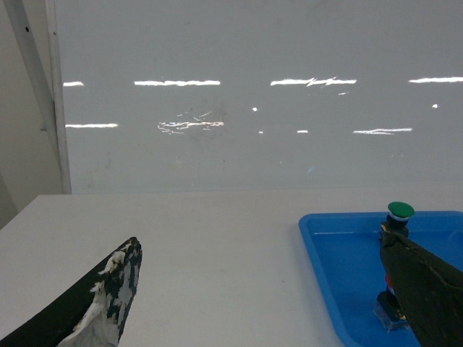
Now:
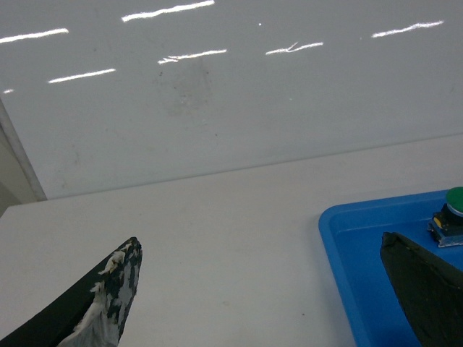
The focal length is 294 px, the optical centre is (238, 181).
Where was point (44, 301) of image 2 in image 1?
[70, 260]
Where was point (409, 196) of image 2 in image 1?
[365, 213]
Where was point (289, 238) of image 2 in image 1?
[275, 236]
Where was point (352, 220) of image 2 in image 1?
[324, 226]
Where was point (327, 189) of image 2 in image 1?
[306, 209]
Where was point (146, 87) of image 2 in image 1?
[178, 117]
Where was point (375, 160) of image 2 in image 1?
[343, 195]
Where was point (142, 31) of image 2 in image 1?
[184, 78]
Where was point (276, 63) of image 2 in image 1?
[276, 115]
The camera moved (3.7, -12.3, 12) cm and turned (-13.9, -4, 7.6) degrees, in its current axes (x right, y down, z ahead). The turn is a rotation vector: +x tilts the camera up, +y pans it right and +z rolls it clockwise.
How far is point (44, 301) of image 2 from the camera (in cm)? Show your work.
Same point in image 1: (70, 260)
Lens distortion: small
Without the rotation = (70, 260) rotated by (13.9, 4, -7.6) degrees = (109, 204)
Parallax in y = 204 - 301 = -97 px
Pixels from centre = 204 - 181 = 23 px
Depth = (focal length * move down - pixels from centre * move ahead) / parallax = (294 * (-12.3) - 23 * 12) / (-97) = (-3616.2 - 276) / (-97) = -3892.2 / (-97) = 40.1 cm
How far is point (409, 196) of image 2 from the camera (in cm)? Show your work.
Same point in image 1: (365, 213)
Lens distortion: small
Without the rotation = (365, 213) rotated by (13.9, 4, -7.6) degrees = (390, 122)
Parallax in y = 122 - 196 = -74 px
Pixels from centre = 122 - 181 = -59 px
Depth = (focal length * move down - pixels from centre * move ahead) / parallax = (294 * (-12.3) - (-59) * 12) / (-74) = (-3616.2 - (-708)) / (-74) = -2908.2 / (-74) = 39.3 cm
